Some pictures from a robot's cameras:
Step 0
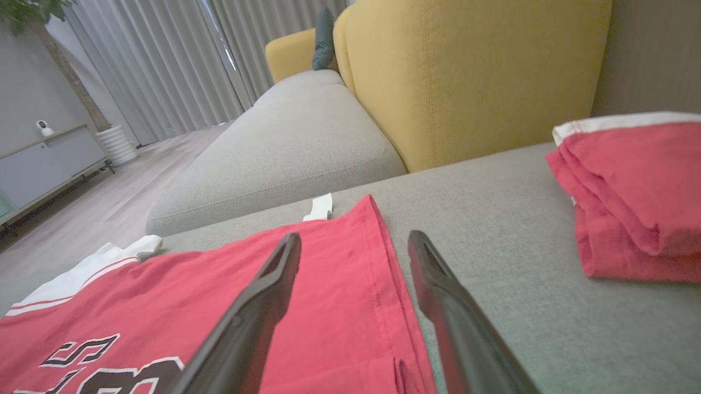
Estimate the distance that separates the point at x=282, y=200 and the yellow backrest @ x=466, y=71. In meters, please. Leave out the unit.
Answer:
0.372
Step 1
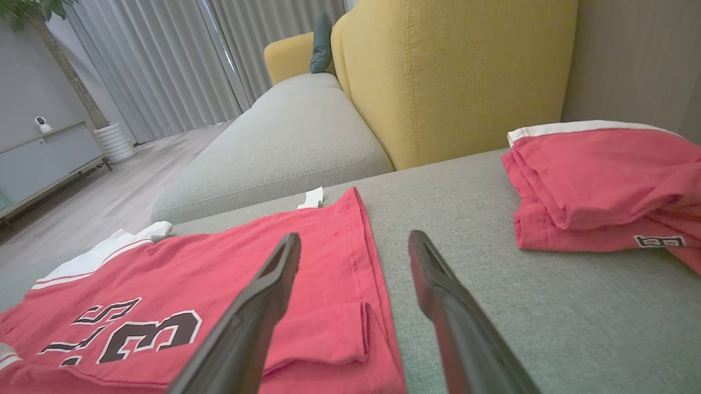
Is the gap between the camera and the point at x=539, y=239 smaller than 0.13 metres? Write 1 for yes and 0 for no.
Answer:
0
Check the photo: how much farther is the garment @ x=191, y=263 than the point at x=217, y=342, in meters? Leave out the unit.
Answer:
0.213
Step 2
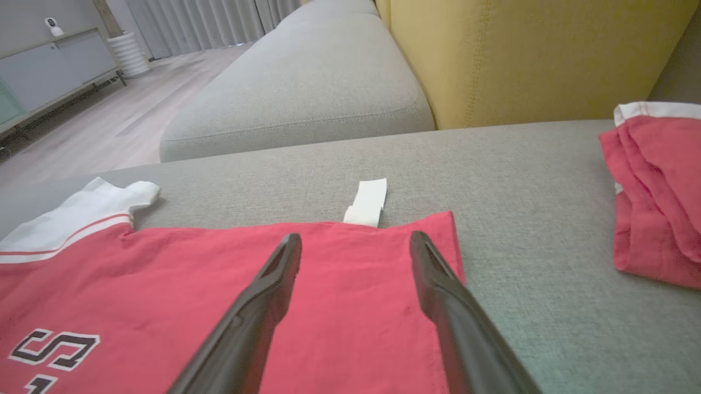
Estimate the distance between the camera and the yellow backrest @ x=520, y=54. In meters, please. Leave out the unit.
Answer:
0.357
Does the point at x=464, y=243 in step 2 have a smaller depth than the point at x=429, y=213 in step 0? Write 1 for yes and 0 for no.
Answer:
1
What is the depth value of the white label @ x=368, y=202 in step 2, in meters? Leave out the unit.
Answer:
0.224
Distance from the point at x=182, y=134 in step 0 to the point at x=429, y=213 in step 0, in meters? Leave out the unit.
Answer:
4.192
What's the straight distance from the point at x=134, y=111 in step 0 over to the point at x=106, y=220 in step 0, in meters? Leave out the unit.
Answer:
2.566
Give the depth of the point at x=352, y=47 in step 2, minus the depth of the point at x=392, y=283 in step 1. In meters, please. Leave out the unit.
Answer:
0.518
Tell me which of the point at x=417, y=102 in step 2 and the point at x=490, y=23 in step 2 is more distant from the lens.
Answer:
point at x=417, y=102 in step 2
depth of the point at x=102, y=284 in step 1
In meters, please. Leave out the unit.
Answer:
0.282
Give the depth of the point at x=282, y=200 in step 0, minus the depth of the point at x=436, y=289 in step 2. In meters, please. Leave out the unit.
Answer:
0.440
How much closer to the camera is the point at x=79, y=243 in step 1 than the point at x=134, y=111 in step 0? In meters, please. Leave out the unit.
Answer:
1.973
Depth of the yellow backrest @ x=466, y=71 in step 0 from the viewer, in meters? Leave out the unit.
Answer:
0.389
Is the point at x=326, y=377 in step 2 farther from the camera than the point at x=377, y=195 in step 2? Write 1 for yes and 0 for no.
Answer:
0
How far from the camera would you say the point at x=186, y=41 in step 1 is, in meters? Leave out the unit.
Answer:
3.061
